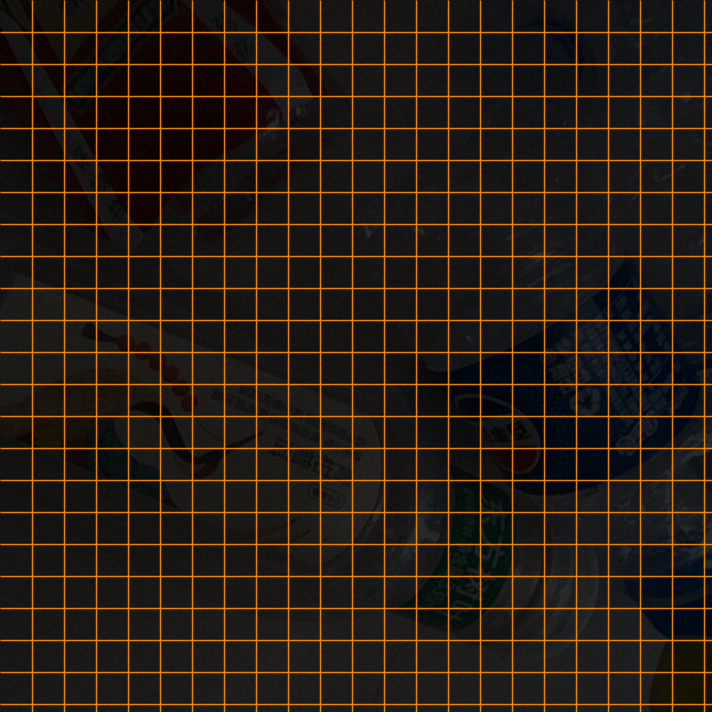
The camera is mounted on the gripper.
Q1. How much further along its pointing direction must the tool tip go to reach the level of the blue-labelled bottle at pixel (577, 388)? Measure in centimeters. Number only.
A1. 7.8

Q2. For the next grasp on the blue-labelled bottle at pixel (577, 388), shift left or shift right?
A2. right

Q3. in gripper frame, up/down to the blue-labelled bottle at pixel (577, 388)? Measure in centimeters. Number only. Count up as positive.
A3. +1.0

